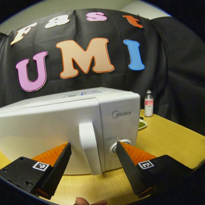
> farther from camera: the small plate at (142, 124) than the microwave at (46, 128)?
Yes.
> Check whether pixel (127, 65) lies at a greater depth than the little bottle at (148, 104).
Yes.
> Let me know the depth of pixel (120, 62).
About 55.5 centimeters.
